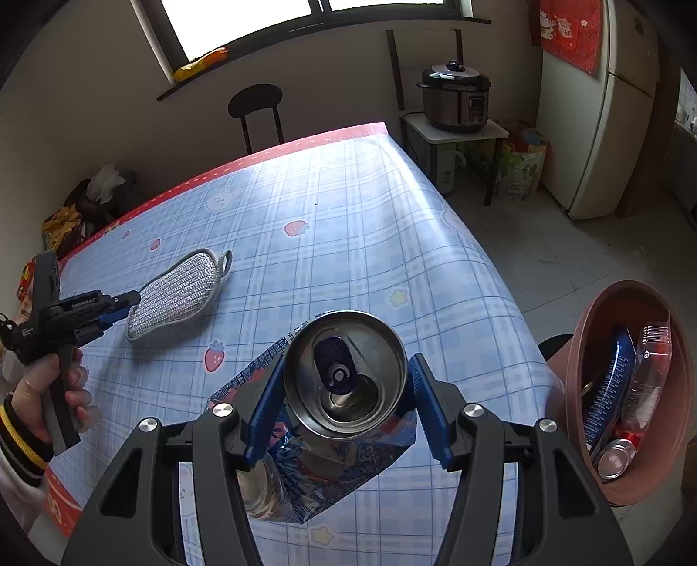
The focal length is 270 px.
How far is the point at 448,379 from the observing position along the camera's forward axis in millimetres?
154

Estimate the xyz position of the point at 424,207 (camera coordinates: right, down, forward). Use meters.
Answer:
(0.074, -0.078, 0.239)

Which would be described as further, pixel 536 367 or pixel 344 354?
pixel 536 367

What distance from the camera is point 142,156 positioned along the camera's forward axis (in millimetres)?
954

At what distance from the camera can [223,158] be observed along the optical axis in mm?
1132

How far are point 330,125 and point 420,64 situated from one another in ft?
1.806

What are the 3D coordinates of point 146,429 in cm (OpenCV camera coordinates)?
(-6.2, 4.3, 5.7)

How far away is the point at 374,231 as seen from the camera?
0.257 metres

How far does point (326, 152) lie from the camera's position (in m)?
0.369

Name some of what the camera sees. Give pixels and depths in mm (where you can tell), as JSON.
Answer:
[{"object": "shiny blue printed wrapper", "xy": [323, 462], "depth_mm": 108}, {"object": "clear bottle", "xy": [649, 383]}, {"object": "brown bin", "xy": [580, 348]}, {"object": "opened aluminium can", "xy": [346, 375], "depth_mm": 101}, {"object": "blue packet", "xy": [610, 388]}]

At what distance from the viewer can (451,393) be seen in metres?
0.084

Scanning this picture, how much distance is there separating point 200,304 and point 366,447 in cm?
21.6

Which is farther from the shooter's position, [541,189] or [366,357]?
[541,189]

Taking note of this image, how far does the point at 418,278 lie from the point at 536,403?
12.7 centimetres

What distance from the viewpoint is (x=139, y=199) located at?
1.065 meters

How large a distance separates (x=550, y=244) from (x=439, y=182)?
646 millimetres

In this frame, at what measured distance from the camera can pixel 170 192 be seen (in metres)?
0.464

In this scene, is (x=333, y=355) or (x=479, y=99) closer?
(x=333, y=355)
